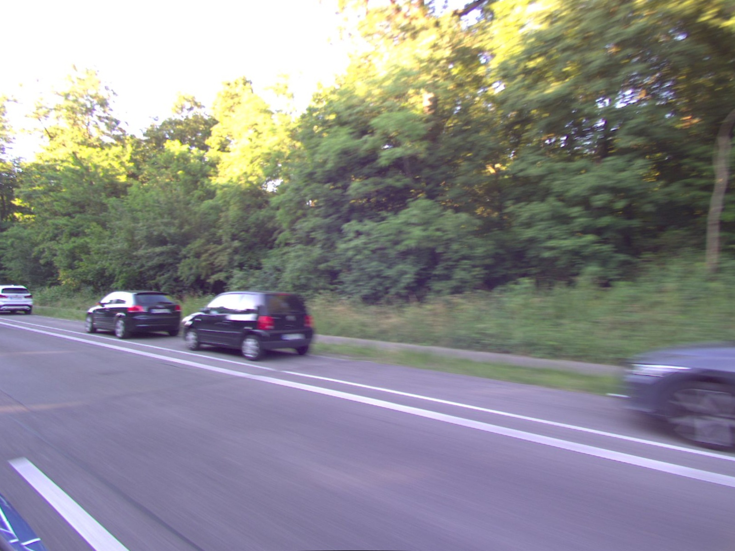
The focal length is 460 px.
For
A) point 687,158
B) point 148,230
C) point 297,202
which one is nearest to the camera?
point 687,158

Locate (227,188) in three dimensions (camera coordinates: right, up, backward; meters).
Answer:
(-7.81, 4.70, -25.35)

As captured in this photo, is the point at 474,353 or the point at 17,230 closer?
the point at 474,353

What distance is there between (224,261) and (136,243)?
6.97 m

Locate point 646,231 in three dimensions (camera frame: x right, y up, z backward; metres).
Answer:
(11.57, 1.79, -19.28)

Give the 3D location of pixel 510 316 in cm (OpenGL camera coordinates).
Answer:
(392, -110, -1266)

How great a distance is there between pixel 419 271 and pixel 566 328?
601 cm

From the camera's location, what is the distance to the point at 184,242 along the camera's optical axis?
995 inches

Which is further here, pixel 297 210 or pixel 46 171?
pixel 46 171

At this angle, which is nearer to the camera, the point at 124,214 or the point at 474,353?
the point at 474,353

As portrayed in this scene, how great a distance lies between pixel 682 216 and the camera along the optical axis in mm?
16959

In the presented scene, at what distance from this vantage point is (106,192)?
38.4 meters

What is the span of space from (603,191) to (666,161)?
3.29m

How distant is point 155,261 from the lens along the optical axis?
83.8 feet

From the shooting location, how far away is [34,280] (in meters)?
40.7

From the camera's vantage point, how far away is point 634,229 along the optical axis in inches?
722

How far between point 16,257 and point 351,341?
133 feet

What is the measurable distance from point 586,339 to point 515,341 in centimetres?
161

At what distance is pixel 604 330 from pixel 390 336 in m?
5.79

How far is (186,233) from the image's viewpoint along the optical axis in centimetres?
2466

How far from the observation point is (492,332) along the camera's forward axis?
38.9 feet

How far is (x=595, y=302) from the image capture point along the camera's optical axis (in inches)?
480

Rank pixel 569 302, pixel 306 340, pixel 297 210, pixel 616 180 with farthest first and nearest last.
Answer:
pixel 297 210
pixel 616 180
pixel 569 302
pixel 306 340
